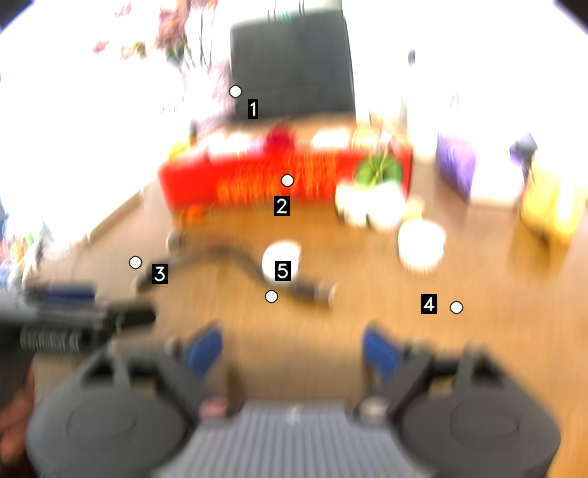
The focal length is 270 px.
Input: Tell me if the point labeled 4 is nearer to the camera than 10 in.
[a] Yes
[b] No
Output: a
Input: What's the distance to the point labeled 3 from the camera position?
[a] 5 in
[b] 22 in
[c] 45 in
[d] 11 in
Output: d
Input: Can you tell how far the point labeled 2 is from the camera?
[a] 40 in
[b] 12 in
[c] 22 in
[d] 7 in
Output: b
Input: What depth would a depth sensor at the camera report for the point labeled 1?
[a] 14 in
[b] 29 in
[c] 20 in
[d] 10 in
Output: c
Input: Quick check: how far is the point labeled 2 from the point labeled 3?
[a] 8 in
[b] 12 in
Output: a
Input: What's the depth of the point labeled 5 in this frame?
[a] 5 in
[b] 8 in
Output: b
